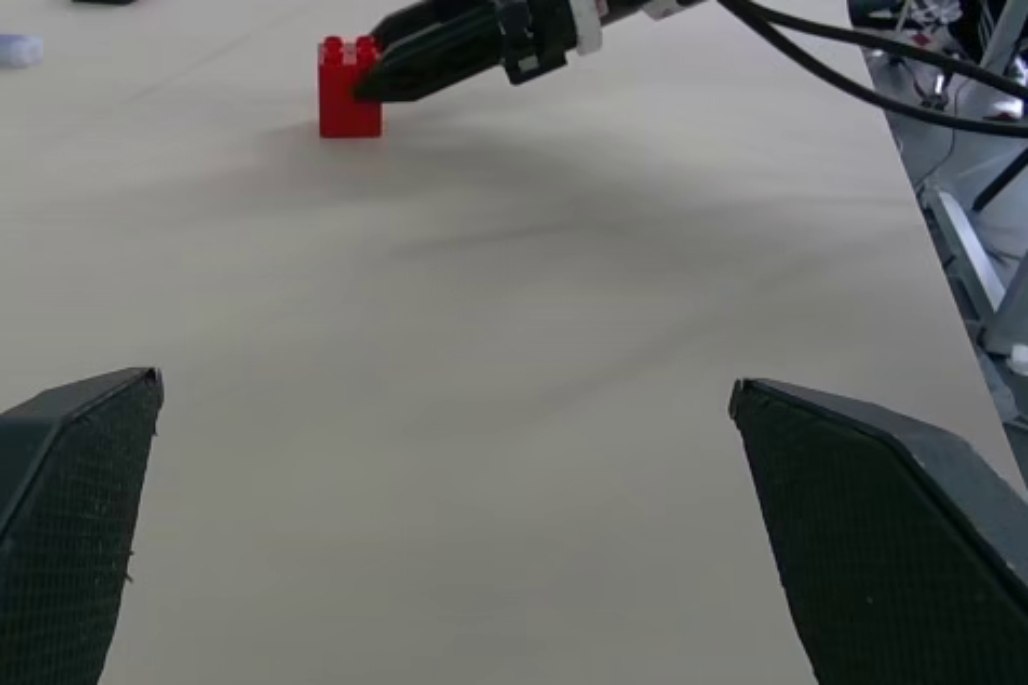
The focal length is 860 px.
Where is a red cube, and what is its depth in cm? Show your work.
Position in the image: (348, 85)
Opposite edges: (349, 42), (349, 137)
Size in the image = 137 - 42 = 95 px
Real size ≈ 4.6 cm
Distance from the camera = focal length · real size / size in the image = 860 · 4.6 / 95 = 41.6 cm
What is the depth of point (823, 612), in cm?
8.1
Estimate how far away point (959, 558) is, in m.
0.064
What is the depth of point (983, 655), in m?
0.062
